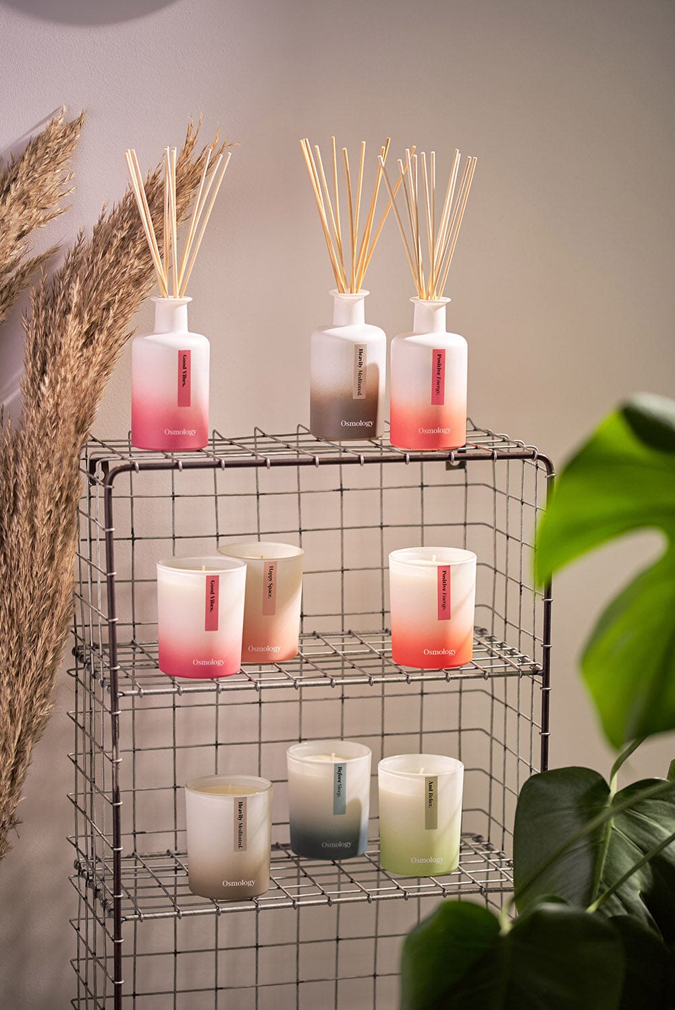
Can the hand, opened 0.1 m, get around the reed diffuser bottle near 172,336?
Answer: yep
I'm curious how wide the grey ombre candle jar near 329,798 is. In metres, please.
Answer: about 0.06 m
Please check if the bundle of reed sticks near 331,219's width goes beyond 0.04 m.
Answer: yep
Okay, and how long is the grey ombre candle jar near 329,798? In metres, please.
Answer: about 0.09 m
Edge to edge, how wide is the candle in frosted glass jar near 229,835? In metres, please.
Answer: about 0.06 m
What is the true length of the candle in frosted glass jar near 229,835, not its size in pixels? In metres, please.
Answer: about 0.10 m
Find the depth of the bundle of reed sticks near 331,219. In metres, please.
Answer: about 1.54 m
